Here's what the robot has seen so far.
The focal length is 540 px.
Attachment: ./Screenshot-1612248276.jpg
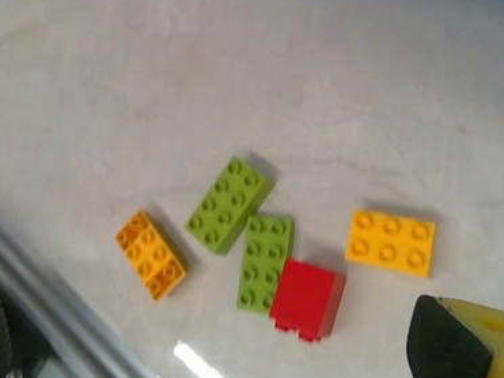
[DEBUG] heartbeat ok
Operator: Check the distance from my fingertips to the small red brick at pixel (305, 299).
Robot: 24.2 centimeters
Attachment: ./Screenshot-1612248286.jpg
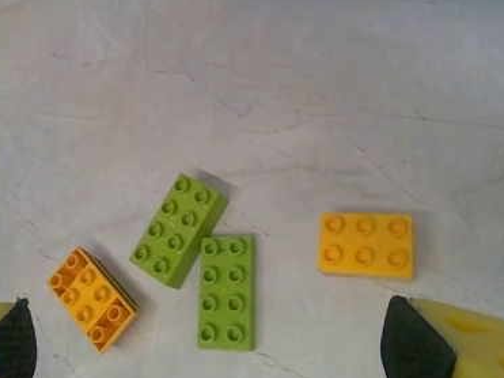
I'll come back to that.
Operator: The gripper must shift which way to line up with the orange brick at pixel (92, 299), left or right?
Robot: Left
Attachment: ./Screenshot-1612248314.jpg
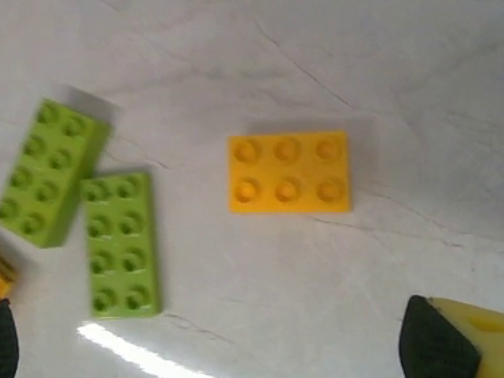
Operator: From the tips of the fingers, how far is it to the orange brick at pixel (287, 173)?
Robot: 12.4 centimeters
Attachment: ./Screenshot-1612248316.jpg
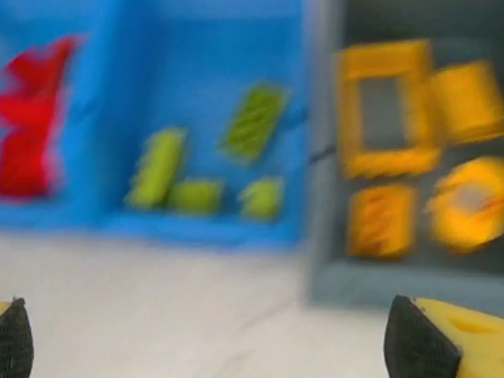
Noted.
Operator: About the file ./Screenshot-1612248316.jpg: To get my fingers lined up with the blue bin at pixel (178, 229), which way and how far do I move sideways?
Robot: Left by 1.7 centimeters
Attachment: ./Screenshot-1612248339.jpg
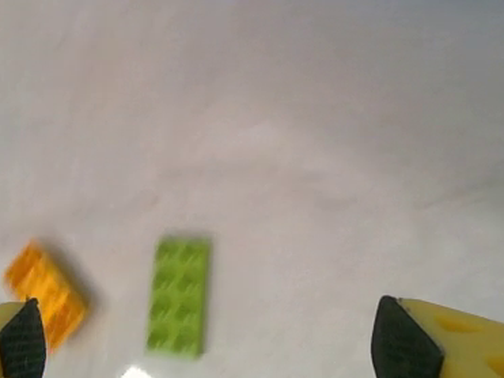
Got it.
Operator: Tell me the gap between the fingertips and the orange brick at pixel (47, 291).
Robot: 25.7 centimeters
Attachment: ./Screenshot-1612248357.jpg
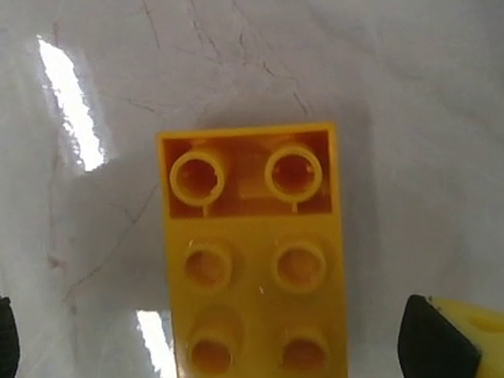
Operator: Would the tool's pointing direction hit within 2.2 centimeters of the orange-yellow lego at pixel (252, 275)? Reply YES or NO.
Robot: YES
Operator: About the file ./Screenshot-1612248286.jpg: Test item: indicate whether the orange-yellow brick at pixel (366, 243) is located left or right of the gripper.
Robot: Right
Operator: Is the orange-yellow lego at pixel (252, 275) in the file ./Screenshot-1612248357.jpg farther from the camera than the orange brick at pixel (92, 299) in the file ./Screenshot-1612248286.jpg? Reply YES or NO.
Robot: NO
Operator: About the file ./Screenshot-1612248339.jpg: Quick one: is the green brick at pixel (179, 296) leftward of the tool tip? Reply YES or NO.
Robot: YES
